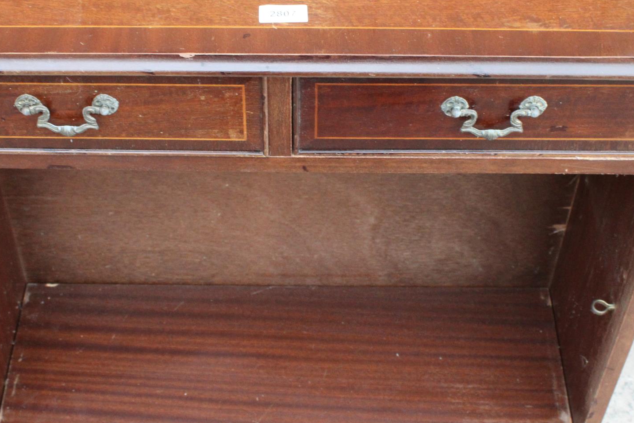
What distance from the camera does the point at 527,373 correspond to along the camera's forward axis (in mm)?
1716

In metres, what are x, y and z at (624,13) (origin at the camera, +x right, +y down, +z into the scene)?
(0.39, -0.25, 1.13)

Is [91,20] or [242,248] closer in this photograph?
[91,20]

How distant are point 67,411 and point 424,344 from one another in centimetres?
71

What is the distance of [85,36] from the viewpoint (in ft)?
3.49

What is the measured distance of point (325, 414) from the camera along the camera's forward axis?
1644 mm

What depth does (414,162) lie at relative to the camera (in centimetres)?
117

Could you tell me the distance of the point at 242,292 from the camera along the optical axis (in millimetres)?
1840

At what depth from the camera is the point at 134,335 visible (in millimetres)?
1760

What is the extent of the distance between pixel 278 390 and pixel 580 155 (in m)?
0.79

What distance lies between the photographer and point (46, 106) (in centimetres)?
109

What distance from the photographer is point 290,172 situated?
152 centimetres

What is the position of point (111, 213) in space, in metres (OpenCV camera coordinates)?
(-0.41, 0.00, 1.71)

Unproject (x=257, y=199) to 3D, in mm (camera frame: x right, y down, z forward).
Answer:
(-118, -24, 1695)

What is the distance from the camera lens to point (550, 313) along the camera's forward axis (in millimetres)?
1813

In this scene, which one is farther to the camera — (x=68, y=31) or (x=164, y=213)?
(x=164, y=213)

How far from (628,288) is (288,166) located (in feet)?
1.97

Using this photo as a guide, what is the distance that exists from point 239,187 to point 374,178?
26 cm

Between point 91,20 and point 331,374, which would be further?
point 331,374

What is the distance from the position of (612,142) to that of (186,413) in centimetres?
93

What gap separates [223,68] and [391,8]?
9.4 inches
